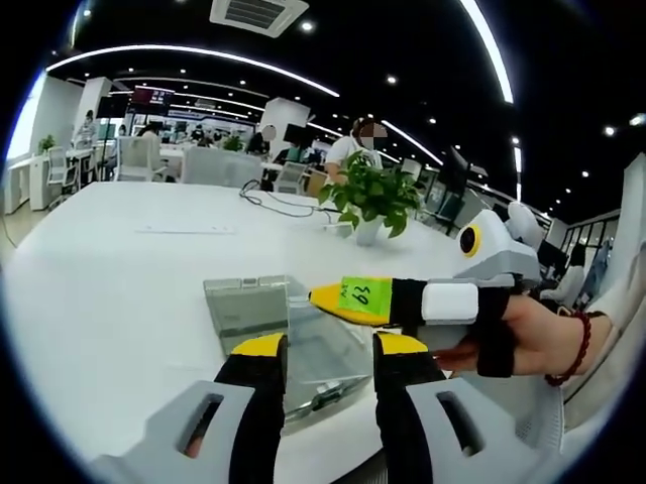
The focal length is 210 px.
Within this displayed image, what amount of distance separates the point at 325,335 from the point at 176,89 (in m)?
7.021

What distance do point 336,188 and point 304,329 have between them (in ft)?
1.771

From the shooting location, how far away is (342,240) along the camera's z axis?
758 mm

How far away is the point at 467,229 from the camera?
0.156m

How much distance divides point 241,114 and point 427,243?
20.642 ft

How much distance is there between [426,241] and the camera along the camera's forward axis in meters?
1.199

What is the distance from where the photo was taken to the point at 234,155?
1.077 meters

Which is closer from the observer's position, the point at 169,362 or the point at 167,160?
the point at 169,362

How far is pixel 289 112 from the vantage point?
4933 mm

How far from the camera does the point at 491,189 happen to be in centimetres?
460.8

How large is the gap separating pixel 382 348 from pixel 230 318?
226 millimetres

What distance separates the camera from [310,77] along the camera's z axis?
3.530 meters

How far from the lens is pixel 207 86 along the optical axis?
13.303 ft

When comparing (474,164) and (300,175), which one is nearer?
(300,175)

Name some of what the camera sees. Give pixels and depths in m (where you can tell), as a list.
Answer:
- box (247, 303): 0.288 m
- person (358, 151)

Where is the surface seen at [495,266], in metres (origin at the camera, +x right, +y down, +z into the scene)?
(0.118, 0.018, 0.116)

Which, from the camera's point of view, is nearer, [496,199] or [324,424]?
[324,424]

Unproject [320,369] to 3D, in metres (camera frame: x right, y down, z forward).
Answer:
(-0.010, 0.168, 0.243)
